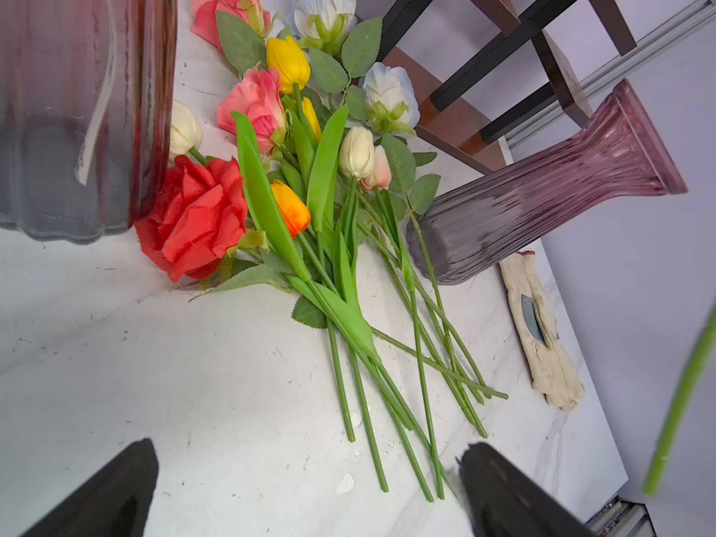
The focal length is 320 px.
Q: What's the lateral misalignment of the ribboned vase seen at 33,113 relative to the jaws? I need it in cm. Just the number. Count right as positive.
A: -10.0
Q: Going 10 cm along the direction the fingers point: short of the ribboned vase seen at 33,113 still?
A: No.
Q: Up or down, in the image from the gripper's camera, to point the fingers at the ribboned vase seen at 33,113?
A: up
